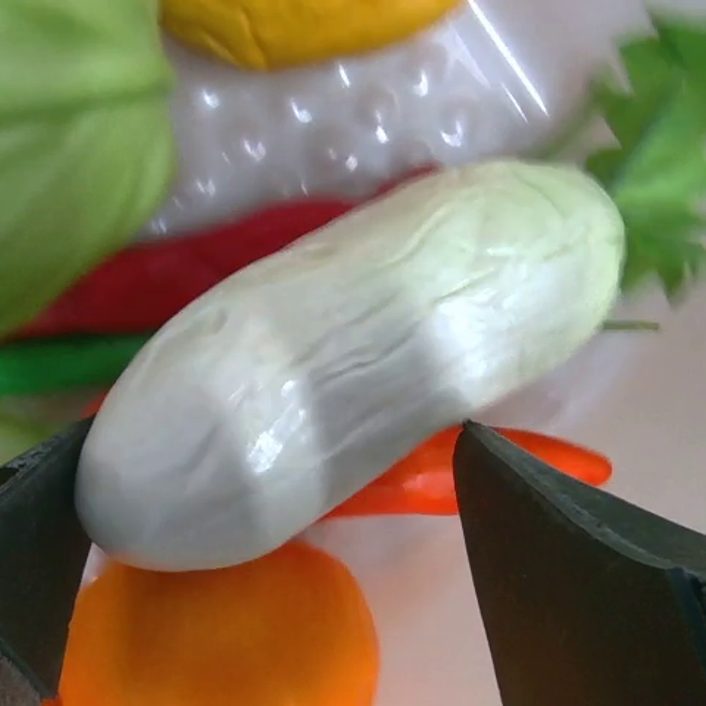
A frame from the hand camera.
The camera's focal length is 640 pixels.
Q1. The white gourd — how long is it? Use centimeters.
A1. ~12.5 centimeters

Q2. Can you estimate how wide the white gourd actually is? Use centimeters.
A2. ~4.6 centimeters

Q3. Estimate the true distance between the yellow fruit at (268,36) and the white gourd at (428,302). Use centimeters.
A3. ~7.3 centimeters

